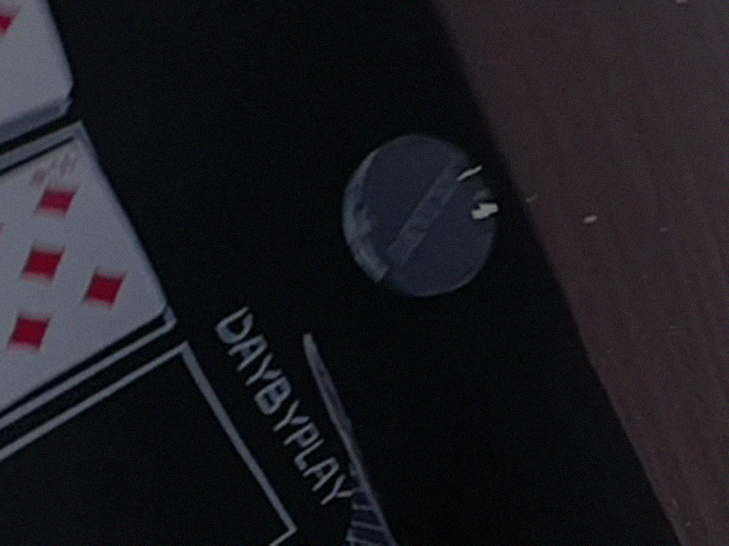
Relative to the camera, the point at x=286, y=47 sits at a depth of 268 mm.
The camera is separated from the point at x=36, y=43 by 222 mm.
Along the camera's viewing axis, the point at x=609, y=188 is 344 mm out.
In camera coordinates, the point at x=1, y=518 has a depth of 197 mm.
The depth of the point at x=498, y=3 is 329 mm.
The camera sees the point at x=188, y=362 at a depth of 234 mm.
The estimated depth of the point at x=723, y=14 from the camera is 430 mm.
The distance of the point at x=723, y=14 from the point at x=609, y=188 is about 191 mm.
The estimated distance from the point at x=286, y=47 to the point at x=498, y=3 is 116 mm.
